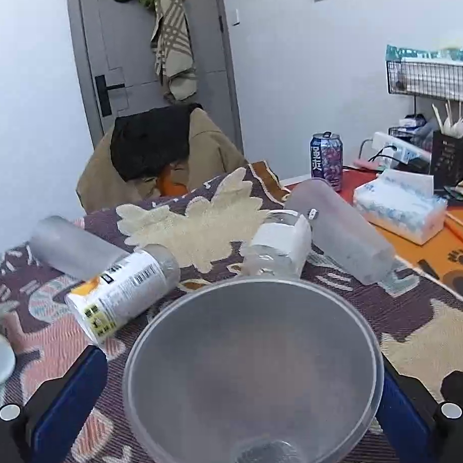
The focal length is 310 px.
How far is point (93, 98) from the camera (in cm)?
138.6
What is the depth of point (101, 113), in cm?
144.8
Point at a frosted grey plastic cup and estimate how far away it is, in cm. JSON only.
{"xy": [253, 384], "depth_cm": 14.2}
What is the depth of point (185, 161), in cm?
96.1
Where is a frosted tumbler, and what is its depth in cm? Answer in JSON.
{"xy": [343, 234], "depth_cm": 34.6}
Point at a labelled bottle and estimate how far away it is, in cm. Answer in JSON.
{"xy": [113, 297], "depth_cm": 30.1}
